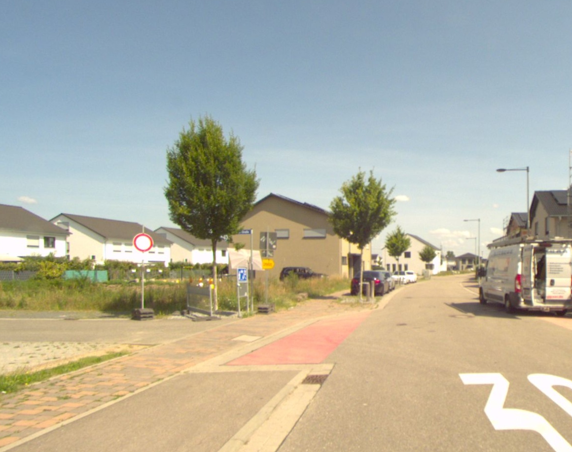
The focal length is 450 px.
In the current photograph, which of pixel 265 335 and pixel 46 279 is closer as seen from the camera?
pixel 265 335

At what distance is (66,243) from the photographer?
62.9m

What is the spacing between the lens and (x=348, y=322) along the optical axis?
46.2ft

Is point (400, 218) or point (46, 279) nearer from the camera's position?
point (400, 218)

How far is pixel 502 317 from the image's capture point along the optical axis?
13.9m

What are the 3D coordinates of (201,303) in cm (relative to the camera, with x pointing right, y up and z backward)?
(-286, -293, -1762)

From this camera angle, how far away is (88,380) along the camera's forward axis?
749 cm

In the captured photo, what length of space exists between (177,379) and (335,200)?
15.8m

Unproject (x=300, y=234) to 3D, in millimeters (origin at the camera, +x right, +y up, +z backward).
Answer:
(1894, -924, -45221)

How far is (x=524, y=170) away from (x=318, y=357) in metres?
16.9

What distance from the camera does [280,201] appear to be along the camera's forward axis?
4624 centimetres

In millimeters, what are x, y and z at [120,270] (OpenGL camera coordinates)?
(-16081, -4851, -51441)

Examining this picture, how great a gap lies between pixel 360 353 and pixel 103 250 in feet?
212

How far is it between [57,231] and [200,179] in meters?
51.6

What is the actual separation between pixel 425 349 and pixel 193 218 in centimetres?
900

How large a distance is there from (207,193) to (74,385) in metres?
8.46

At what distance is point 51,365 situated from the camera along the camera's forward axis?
8820 millimetres

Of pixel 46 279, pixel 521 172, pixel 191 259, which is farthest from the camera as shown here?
pixel 191 259

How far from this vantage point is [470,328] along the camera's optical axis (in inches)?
457

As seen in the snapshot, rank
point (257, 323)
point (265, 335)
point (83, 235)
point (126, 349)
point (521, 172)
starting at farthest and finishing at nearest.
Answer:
point (83, 235), point (521, 172), point (257, 323), point (265, 335), point (126, 349)

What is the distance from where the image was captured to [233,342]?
1083 cm

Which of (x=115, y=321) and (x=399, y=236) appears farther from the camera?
(x=399, y=236)

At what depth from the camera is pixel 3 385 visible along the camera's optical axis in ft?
24.4
